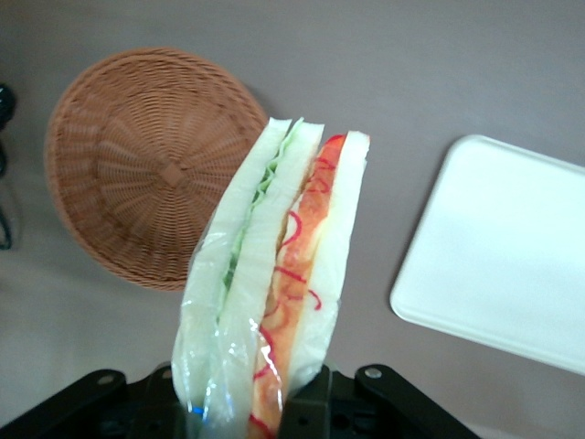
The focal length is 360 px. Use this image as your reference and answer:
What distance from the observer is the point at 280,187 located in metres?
0.136

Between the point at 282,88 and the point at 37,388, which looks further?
the point at 37,388

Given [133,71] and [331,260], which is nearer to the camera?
[331,260]

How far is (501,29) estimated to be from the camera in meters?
0.411

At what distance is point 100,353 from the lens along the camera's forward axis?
1.859 ft

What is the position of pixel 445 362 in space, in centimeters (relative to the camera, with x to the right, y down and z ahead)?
(22.6, 20.7, 52.9)

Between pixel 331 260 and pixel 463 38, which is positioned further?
pixel 463 38

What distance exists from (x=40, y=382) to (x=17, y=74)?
481 millimetres

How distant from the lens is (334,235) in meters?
0.126

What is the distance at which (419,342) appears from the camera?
20.59 inches

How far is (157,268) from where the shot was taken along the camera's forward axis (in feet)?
1.578

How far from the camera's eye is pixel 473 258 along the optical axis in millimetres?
482

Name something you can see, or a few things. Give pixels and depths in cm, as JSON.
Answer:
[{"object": "sandwich", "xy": [274, 293], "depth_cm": 11.4}]

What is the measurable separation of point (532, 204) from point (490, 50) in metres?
0.200

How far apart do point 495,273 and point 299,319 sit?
1.523 feet

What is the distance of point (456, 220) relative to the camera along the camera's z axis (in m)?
0.470

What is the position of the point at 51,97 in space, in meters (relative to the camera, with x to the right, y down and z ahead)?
(-0.321, -0.167, 0.465)

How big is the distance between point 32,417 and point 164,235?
0.418m
